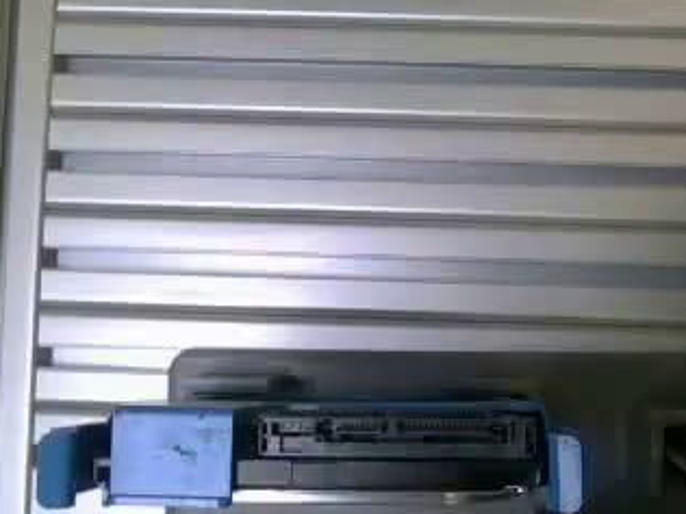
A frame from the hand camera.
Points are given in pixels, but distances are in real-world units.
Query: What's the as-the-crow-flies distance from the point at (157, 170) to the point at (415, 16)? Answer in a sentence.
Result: The vector from the point at (157, 170) to the point at (415, 16) has a length of 12.1cm.
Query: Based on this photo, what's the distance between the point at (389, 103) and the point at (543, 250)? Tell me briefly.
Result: Straight-line distance, the point at (389, 103) to the point at (543, 250): 8.5cm.
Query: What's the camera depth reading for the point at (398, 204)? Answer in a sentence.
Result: The point at (398, 204) lies at roughly 34.1cm from the camera.
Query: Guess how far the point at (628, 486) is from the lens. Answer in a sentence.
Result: The depth of the point at (628, 486) is 31.3cm.
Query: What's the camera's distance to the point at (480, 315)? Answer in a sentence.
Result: The z-distance from the camera to the point at (480, 315) is 33.3cm.
